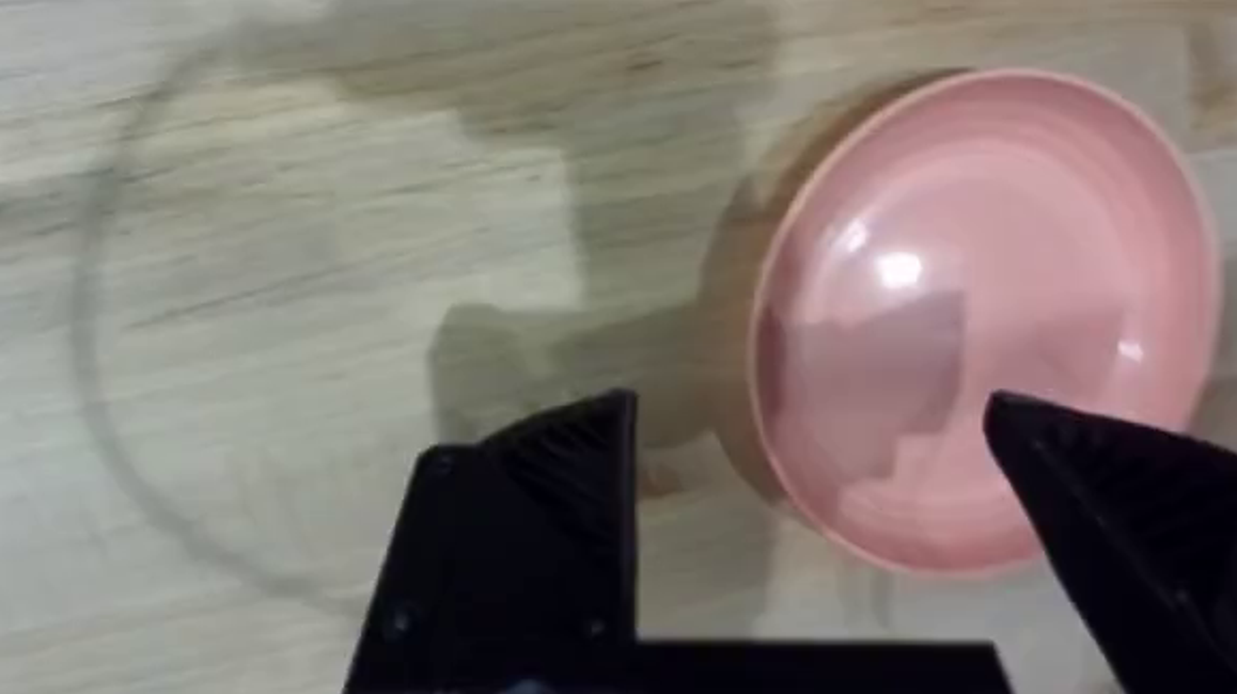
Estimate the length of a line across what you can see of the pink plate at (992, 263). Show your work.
Physical size ≈ 17.5 cm
Opposite edges: (782, 484), (1170, 146)
Apparent size = √((1170 − 782)² + (484 − 146)²) = 515 px
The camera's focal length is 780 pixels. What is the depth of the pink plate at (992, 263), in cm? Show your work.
Depth = focal length × physical size / apparent size = 780 × 17.5 / 515 = 26.5 cm
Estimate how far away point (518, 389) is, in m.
0.265
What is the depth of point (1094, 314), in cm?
29.9
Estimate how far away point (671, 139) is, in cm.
25.8
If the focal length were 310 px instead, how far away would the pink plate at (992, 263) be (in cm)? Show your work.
Depth = focal length × physical size / apparent size = 310 × 17.5 / 515 = 10.5 cm
